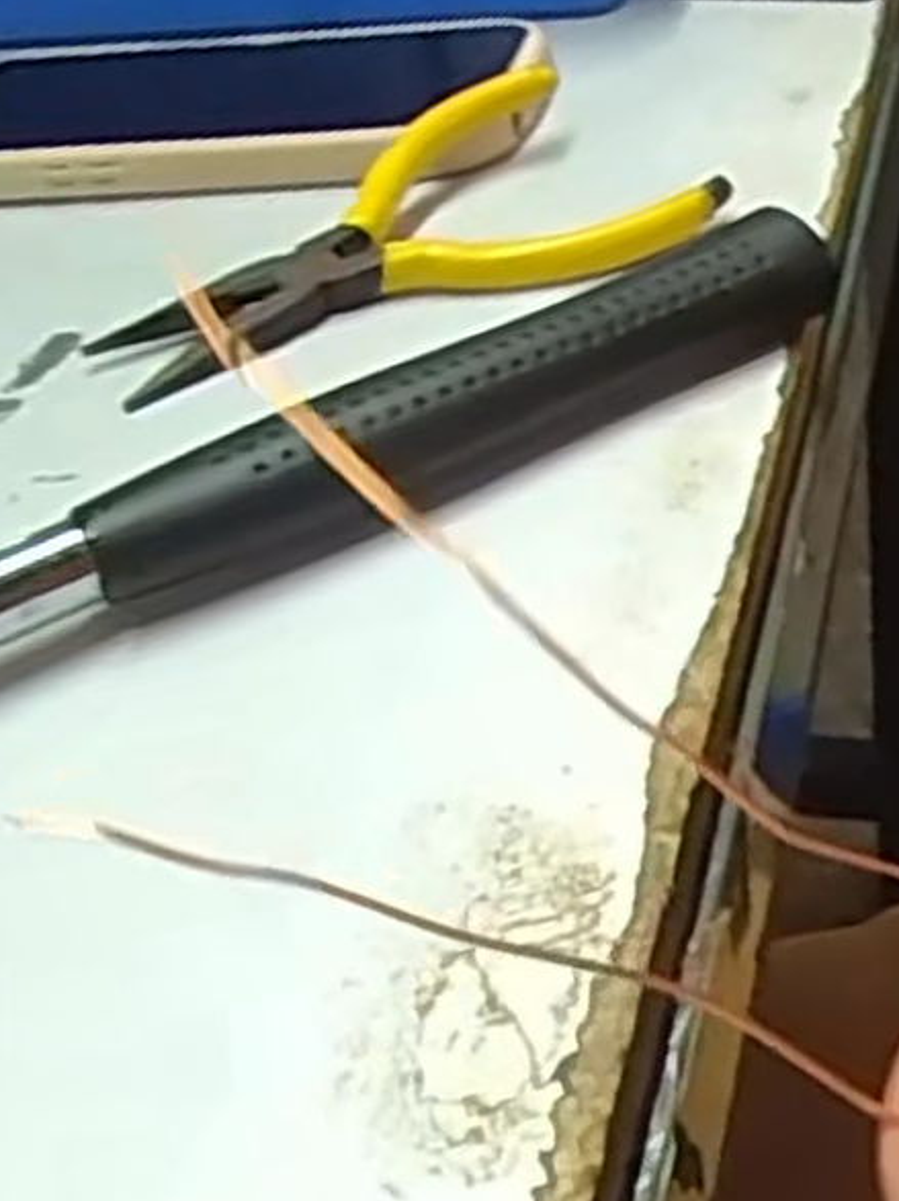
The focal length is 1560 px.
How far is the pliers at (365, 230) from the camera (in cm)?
31.9
